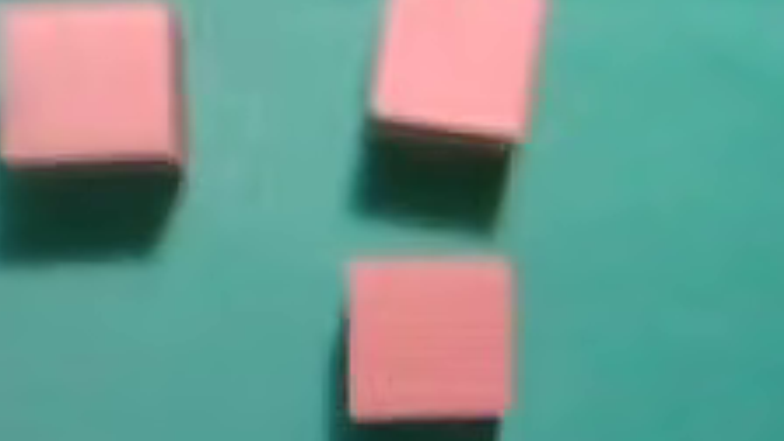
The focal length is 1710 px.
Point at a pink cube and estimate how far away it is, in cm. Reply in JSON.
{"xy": [92, 68], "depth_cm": 30.7}
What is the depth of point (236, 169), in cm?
33.2
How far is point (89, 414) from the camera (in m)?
0.324
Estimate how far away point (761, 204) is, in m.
0.346
